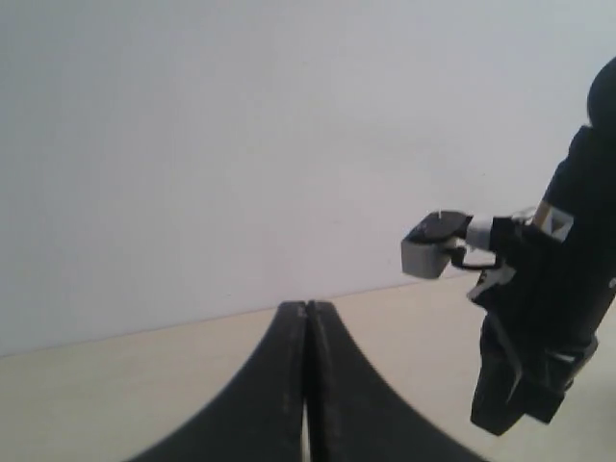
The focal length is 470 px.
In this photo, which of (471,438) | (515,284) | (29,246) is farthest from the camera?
(29,246)

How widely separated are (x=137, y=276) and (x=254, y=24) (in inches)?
14.72

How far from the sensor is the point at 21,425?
1.778 ft

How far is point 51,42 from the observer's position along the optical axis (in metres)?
0.54

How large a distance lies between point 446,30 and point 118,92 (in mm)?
412

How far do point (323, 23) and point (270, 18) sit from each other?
2.54 inches

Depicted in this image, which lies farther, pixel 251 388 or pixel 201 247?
pixel 201 247

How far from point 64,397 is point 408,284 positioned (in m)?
0.50

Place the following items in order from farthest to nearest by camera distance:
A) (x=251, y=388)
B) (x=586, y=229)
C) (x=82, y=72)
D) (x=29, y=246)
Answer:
(x=29, y=246), (x=82, y=72), (x=586, y=229), (x=251, y=388)

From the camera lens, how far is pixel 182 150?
61.0cm

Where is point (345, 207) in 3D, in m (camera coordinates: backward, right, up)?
(-0.677, 0.055, 0.003)

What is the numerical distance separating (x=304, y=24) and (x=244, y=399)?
1.844ft

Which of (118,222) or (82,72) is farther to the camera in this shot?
(118,222)

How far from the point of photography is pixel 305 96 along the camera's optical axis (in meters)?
0.61

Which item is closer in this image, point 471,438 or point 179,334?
point 471,438

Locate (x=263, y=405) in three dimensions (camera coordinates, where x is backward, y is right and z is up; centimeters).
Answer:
(-7.2, -0.7, -3.0)

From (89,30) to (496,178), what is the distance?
56.8 centimetres

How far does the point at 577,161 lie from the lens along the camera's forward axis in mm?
268

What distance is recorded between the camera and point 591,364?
1.747 feet

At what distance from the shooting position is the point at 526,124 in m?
0.67

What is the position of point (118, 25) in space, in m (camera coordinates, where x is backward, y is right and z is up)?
(-0.545, -0.214, 0.210)

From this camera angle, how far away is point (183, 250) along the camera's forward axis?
2.175 ft

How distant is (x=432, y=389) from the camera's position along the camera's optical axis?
0.52m
